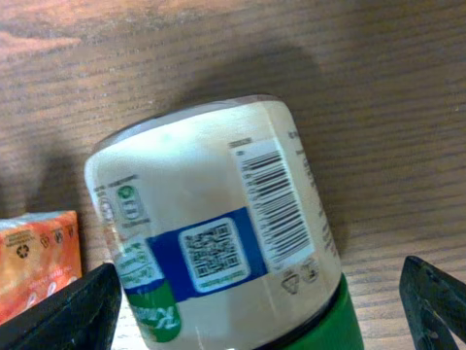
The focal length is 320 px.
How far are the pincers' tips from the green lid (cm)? 2.6 cm
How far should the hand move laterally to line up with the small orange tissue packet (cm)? Left by 8.2 cm
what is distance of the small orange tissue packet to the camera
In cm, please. 10.6 cm
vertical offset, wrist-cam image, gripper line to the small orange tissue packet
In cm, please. Up by 0.2 cm
